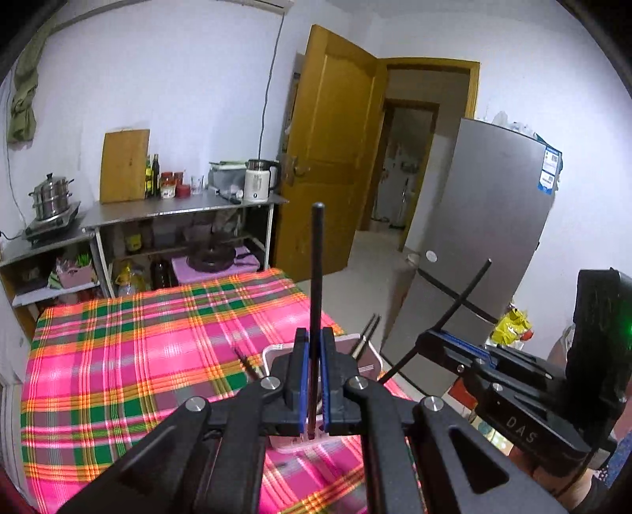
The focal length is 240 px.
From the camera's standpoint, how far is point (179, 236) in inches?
54.78

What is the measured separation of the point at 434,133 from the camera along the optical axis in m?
2.233

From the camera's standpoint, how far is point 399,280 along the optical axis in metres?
2.326

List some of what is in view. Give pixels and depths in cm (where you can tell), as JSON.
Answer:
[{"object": "cutting board", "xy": [125, 166], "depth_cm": 101.0}, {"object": "open wooden door", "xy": [328, 150], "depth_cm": 153.0}, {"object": "container", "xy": [375, 358], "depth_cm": 30.6}, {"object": "metal shelf", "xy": [186, 210], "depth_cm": 106.3}, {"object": "kettle", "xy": [259, 180], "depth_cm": 124.1}, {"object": "steamer pot", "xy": [51, 198]}]

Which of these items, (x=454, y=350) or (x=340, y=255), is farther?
(x=340, y=255)

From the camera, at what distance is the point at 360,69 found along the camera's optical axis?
1.289 metres

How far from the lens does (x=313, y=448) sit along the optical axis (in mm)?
294

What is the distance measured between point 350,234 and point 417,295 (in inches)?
44.05

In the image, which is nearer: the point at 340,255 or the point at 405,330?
the point at 405,330

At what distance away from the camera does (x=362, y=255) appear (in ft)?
8.953

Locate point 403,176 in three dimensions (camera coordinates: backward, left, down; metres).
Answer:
(-3.585, -1.493, -1.557)

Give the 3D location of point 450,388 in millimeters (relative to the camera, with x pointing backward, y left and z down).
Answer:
(-1148, -813, 683)

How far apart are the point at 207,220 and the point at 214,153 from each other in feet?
1.505

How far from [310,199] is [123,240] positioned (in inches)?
50.27

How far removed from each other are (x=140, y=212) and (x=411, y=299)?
1439 millimetres

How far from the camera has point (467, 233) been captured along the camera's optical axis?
878 mm

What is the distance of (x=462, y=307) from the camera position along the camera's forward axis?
0.940 meters
